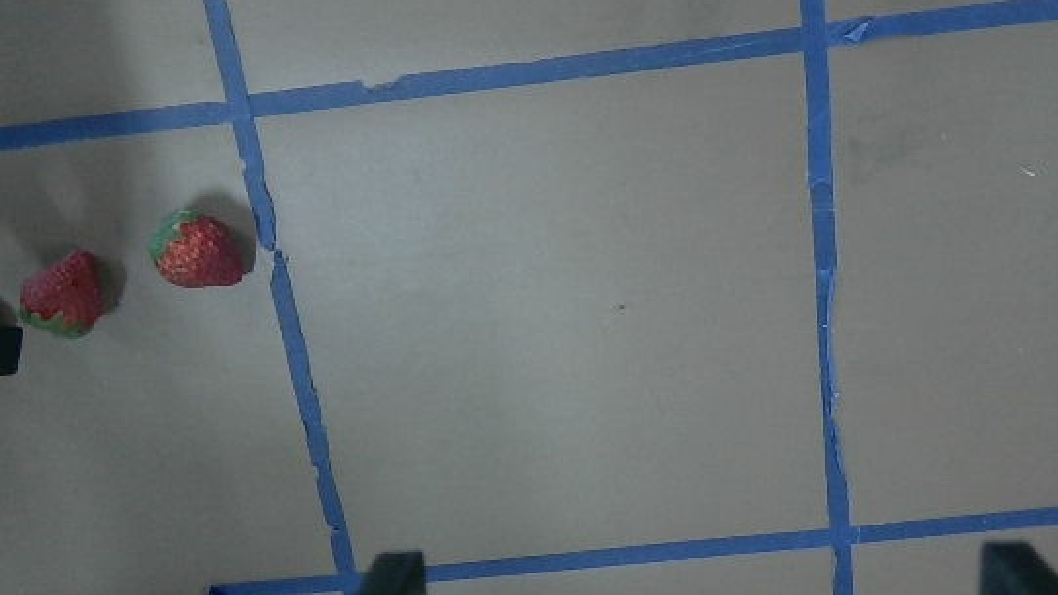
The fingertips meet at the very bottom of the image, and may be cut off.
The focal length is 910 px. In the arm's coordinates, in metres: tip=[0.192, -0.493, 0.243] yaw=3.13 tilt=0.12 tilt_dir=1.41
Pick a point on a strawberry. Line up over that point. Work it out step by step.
Strawberry: pixel (63, 302)
Going straight down, the gripper lands at: (669, 253)
Error right in the image ≈ -0.256 m
Error up in the image ≈ -0.009 m
Image right, in the arm's axes = (cos(yaw), sin(yaw)) = (cos(3.13), sin(3.13)) = (-1.000, 0.012)
Image up, in the arm's axes = (-sin(yaw), cos(yaw)) = (-0.012, -1.000)
Move = error right × image right + error up × image up = -0.256 × (-1.000, 0.012) + (-0.009) × (-0.012, -1.000) = (0.256, 0.006) m
Goal = tip + move = (0.192, -0.493) + (0.256, 0.006) = (0.448, -0.487) m
Distance to move = √(0.256² + 0.006²) = 0.256 m
Lined up before moving (within 0.02 m)? 0.256 ≥ 0.02, so no
